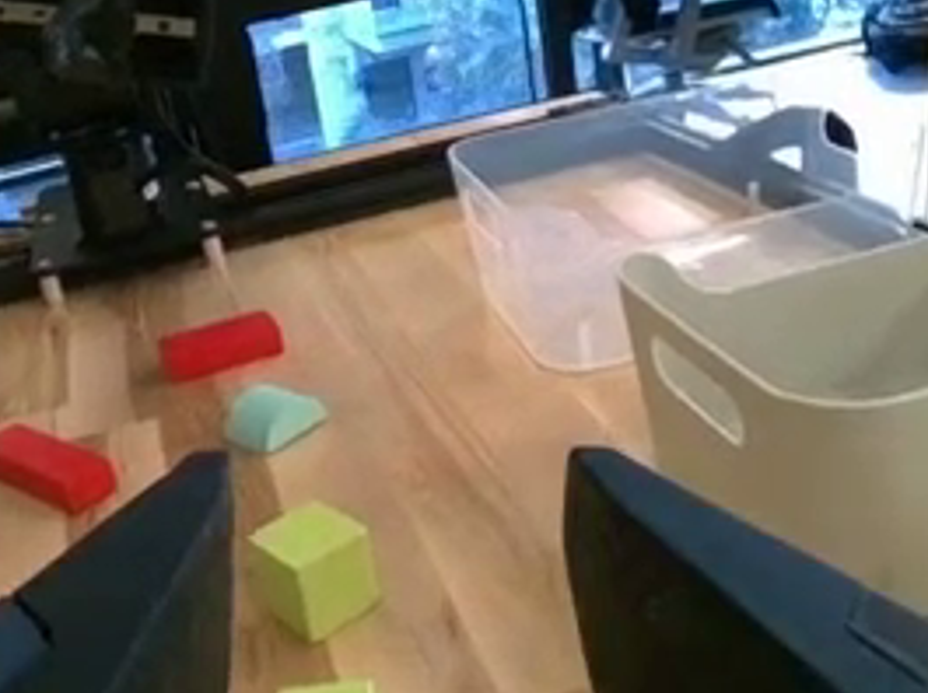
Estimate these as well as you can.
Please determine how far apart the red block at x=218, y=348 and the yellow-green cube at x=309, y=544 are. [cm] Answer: 22.5 cm
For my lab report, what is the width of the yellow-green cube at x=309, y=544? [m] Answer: 0.042 m
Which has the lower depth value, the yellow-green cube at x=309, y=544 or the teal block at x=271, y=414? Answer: The yellow-green cube
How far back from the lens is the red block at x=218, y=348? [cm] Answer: 59.2 cm
